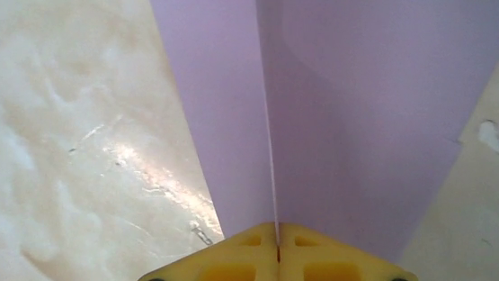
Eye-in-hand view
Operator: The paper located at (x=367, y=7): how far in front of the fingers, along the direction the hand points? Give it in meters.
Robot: 0.030 meters
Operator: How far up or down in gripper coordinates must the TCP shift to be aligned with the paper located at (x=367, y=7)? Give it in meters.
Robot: Up 0.055 meters
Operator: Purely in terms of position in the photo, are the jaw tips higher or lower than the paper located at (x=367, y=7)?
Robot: Lower
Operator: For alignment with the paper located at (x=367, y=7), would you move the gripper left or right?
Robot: Right
